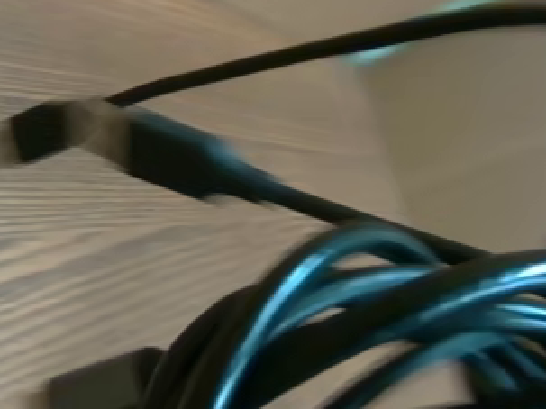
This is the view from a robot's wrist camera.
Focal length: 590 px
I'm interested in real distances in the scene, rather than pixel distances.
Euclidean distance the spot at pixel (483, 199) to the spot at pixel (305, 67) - 34.6 cm
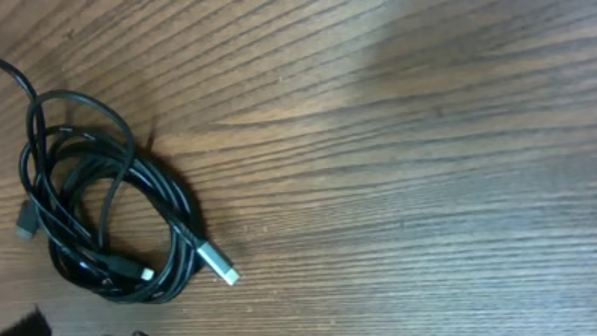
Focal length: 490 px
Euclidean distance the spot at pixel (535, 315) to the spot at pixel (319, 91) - 15.8 cm
